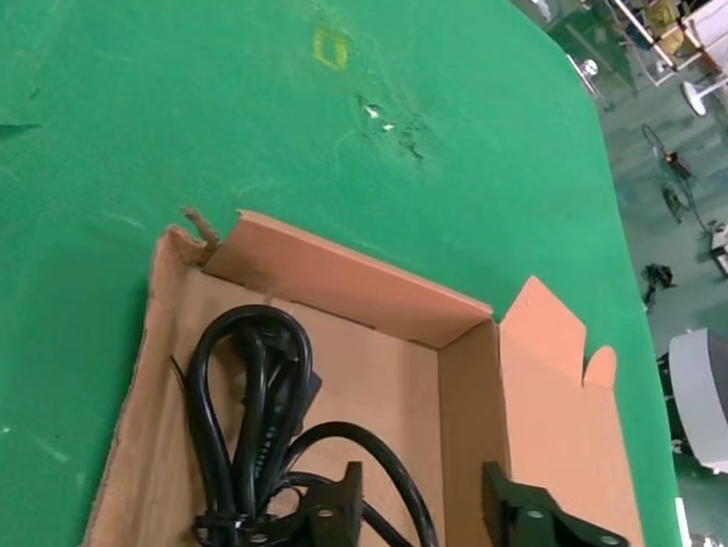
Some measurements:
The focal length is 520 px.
Distance of point x=145, y=99 from the lens?
A) 31 cm
B) 17 cm
A) 31 cm
Point x=302, y=196: less than 90 cm from camera?
A) Yes
B) No
A) Yes
how much deeper in the frame is point x=242, y=65 than point x=19, y=421
A) 3 cm
B) 15 cm
C) 1 cm
D) 7 cm
B) 15 cm
Tell me which of point x=703, y=493 and point x=489, y=5 is more distant from the lens.
A) point x=703, y=493
B) point x=489, y=5
A) point x=703, y=493
Could you estimate how far point x=700, y=127 is from the camera?
A) 121 cm
B) 288 cm
C) 187 cm
D) 444 cm
D) 444 cm
